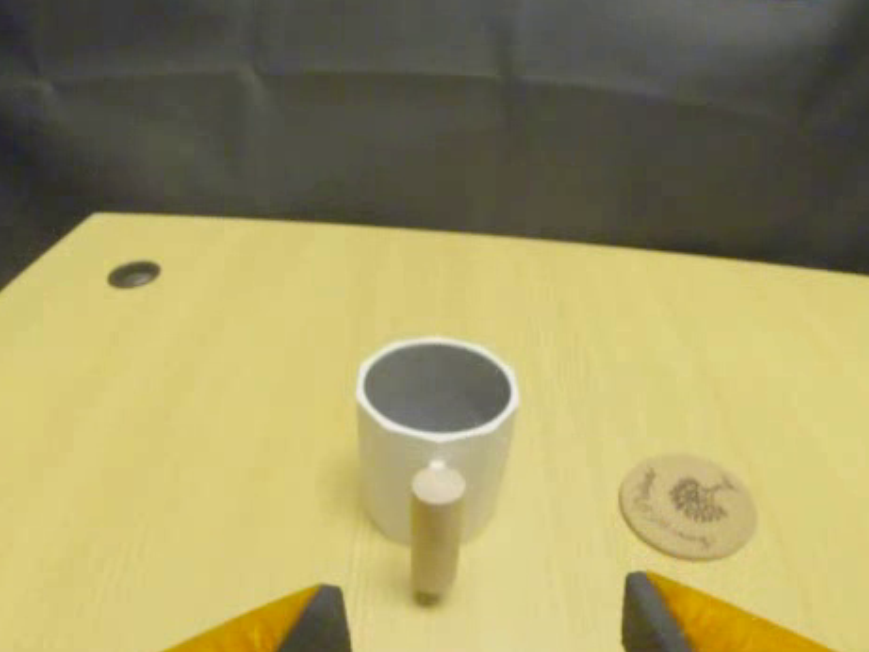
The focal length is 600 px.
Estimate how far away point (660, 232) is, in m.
0.749
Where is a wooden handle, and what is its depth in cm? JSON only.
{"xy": [436, 492], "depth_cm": 23.8}
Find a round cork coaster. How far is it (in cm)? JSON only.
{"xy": [687, 505], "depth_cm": 36.6}
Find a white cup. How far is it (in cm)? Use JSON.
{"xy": [436, 383], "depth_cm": 35.3}
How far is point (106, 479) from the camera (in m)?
0.346
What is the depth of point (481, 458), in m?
0.296
